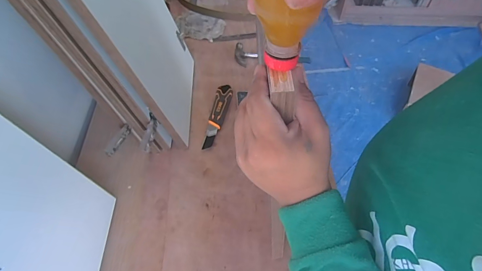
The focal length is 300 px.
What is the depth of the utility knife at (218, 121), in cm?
83.2
